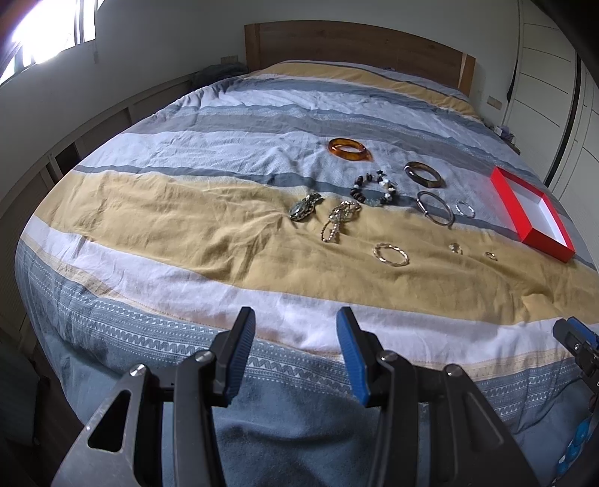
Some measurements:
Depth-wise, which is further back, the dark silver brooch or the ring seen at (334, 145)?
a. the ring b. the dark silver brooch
a
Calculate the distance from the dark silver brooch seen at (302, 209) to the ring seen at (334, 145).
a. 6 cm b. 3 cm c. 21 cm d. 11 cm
c
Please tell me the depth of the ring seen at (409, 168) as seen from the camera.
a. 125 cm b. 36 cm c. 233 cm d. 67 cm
b
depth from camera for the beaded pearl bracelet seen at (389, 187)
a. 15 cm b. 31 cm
b
